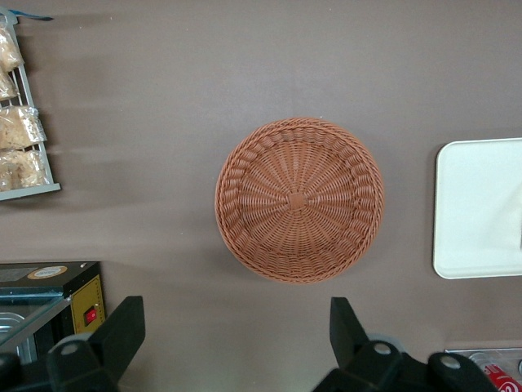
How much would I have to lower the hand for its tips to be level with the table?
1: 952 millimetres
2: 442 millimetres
2
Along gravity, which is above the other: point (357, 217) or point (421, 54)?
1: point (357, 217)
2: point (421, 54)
1
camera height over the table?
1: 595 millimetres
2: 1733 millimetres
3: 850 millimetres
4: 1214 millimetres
1
